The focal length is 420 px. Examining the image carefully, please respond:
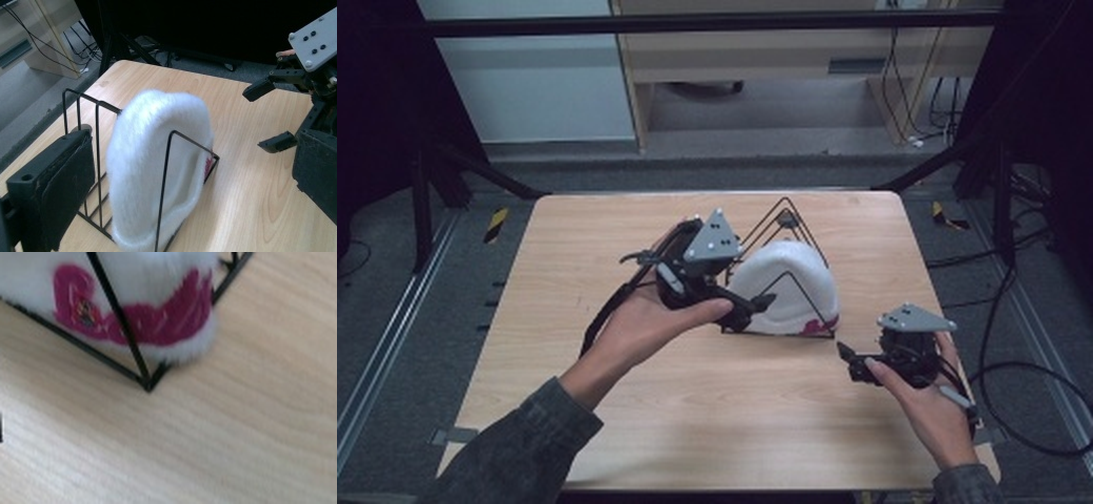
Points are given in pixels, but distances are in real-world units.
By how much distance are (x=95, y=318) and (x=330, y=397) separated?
117 millimetres

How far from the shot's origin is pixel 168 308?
0.17 meters

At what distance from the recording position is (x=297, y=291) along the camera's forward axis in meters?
0.24

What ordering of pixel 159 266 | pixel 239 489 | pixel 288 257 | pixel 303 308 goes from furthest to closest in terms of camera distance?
pixel 288 257 → pixel 303 308 → pixel 239 489 → pixel 159 266

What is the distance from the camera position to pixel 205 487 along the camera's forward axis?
17.6 cm

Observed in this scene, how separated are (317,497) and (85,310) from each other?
4.83 inches

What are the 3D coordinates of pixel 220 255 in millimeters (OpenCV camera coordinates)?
(31, -74, 246)

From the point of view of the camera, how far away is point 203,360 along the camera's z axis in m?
0.21

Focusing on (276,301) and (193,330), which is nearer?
(193,330)

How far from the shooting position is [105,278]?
0.15 m

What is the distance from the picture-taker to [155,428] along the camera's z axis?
18.7 centimetres

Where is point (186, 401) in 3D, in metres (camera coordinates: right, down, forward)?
(0.008, 0.010, 0.195)

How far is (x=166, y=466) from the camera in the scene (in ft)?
0.59

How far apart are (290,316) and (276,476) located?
90 millimetres

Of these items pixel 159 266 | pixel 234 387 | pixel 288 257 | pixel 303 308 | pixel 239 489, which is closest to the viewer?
pixel 159 266

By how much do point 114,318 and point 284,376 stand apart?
90 mm

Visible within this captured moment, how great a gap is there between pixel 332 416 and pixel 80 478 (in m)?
0.12

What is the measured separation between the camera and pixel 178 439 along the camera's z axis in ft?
0.61

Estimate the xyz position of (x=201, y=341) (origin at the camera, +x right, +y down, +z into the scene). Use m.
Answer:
(0.015, -0.017, 0.195)

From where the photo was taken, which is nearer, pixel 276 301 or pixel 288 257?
pixel 276 301

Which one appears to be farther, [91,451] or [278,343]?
[278,343]

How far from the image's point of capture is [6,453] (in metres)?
0.17

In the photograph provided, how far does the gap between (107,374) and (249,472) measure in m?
0.08
